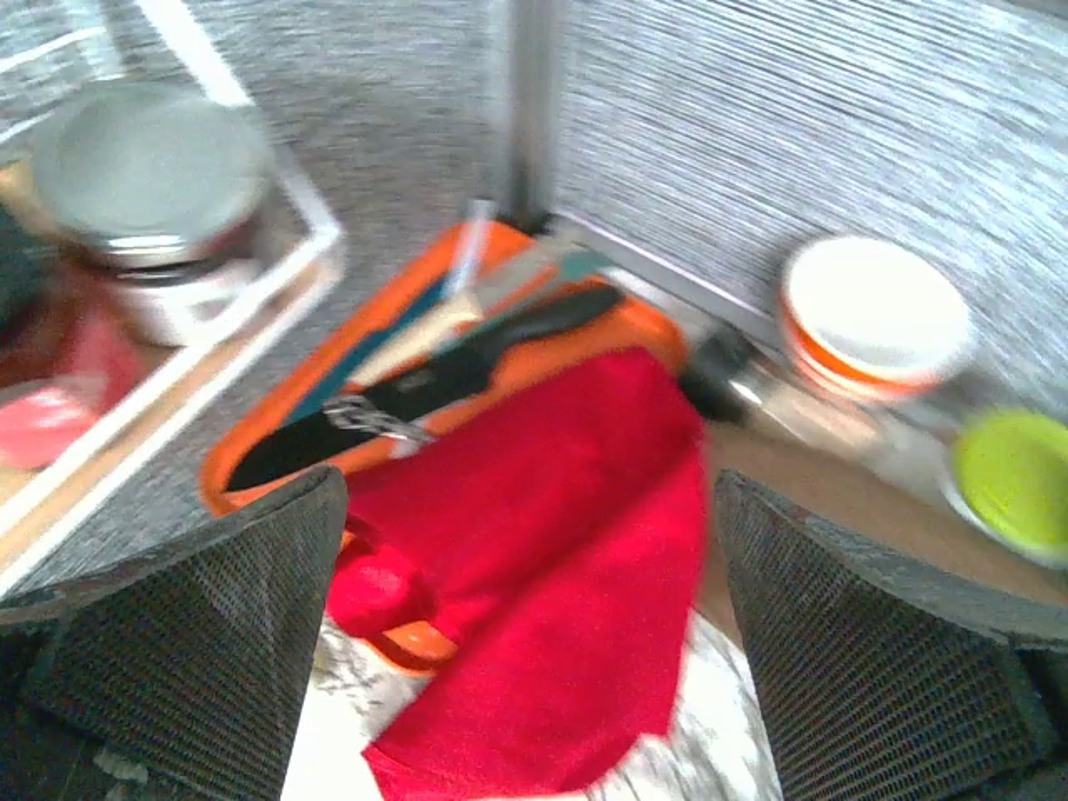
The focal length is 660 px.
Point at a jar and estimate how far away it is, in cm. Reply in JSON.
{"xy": [154, 176], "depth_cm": 19.2}
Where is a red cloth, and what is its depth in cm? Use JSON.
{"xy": [539, 533], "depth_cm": 36.9}
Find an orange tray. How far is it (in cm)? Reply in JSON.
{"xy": [418, 649], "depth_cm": 37.7}
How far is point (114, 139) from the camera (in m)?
0.193
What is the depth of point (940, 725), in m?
0.064
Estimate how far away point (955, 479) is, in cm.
36.7
